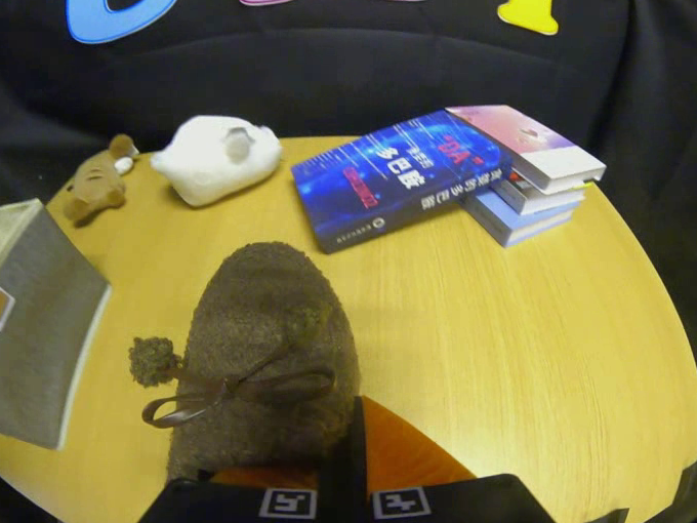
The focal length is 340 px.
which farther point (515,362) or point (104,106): Point (104,106)
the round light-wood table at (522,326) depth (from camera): 32.1cm
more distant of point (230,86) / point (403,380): Point (230,86)
